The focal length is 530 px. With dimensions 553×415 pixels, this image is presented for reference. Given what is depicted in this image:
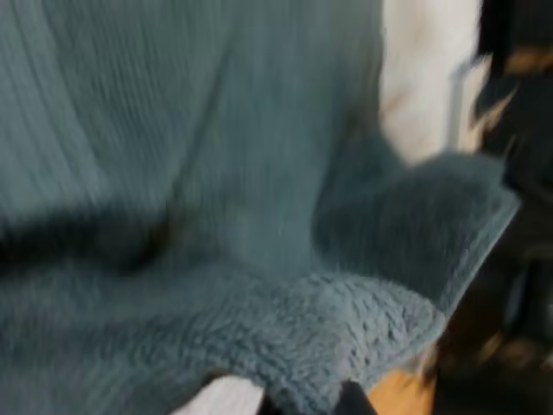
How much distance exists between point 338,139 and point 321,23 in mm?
42

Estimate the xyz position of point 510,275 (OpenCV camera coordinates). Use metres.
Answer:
(0.191, 0.050, 0.455)

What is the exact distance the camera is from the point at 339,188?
18.4 cm

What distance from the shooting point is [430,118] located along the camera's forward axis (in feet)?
1.449

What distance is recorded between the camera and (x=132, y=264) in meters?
0.115

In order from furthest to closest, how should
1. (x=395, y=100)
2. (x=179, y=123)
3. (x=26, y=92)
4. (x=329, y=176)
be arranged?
(x=395, y=100)
(x=329, y=176)
(x=179, y=123)
(x=26, y=92)

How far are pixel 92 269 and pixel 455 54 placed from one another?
435 mm

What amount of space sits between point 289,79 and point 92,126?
7.3 centimetres

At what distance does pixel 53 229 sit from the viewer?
99mm

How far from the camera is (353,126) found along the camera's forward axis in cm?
20.9

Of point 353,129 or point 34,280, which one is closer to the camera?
point 34,280

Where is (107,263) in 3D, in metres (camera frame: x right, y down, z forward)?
(-0.037, 0.010, 0.109)

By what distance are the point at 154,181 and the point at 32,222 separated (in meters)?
0.030

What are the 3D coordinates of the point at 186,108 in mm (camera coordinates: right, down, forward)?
(-24, -26, 124)

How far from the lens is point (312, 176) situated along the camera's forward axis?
7.05 inches

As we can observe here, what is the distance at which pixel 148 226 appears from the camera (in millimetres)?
119

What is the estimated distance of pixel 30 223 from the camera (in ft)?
0.312

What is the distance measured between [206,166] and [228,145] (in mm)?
10

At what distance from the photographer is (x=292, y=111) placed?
16.6 centimetres

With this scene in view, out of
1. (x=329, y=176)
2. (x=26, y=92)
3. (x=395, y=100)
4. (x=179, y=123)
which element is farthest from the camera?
(x=395, y=100)

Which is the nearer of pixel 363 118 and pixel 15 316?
pixel 15 316

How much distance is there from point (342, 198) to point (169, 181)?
71 millimetres
